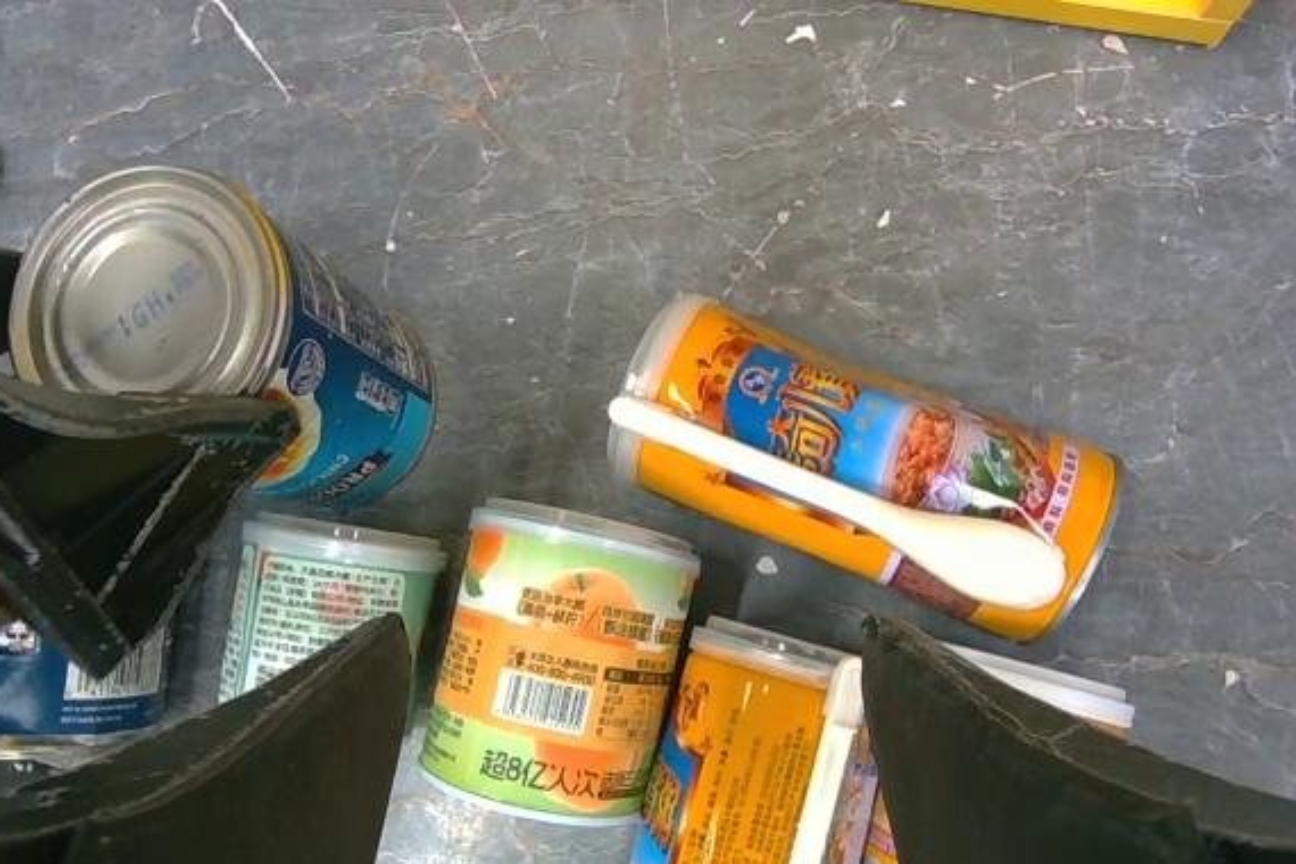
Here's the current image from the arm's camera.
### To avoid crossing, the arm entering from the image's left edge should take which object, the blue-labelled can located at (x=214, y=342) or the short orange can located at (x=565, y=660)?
the blue-labelled can

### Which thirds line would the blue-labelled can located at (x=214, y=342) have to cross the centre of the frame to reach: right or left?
right

